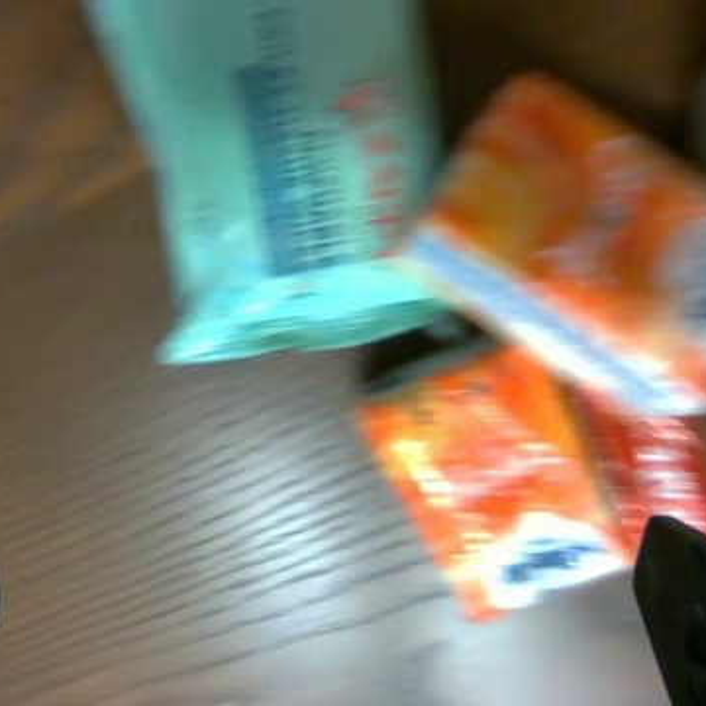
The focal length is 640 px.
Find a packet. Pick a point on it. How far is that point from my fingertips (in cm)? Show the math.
Where the fingertips would meet: at (300, 583), depth ≈ 9.5 cm
Packet: at (532, 477), depth ≈ 16.6 cm
Ahead = object depth − fingertip depth = 16.6 − 9.5 = 7.1 cm
Right of the fingertips ≈ 6.0 cm
Down from the fingertips ≈ -0.2 cm
Straight-line distance = √(ahead² + right² + down²) = √(7.1² + 6.0² + (-0.2)²) = 9.3 cm
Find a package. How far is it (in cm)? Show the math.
Position in the image: (275, 89)
Edge pixels: (159, 179), (434, 149)
Span in pixels = √((434 − 159)² + (179 − 149)²) = 277 px
True span ≈ 6.8 cm
Depth = focal length × true span / span in pixels = 640 × 6.8 / 277 = 15.7 cm
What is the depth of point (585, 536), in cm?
16.9
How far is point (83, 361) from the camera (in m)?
0.203
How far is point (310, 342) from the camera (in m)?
0.169
